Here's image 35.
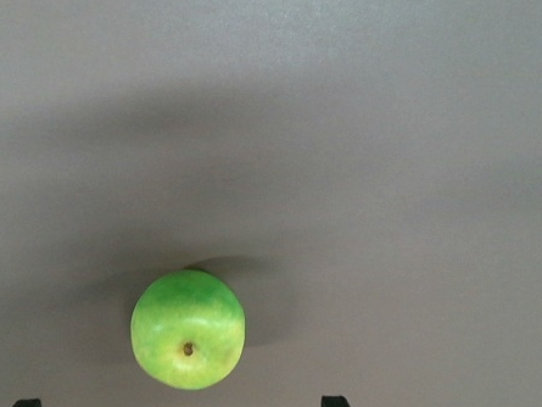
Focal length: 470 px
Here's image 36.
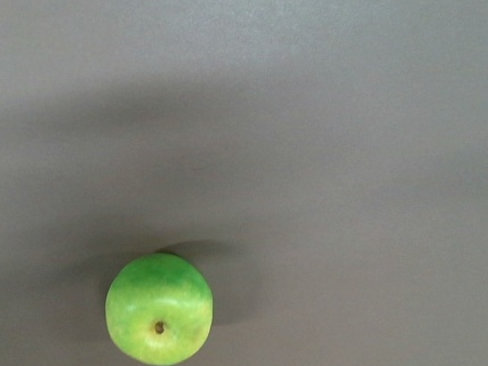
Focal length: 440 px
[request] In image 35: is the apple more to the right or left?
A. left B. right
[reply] A
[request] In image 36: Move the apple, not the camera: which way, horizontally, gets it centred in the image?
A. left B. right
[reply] B
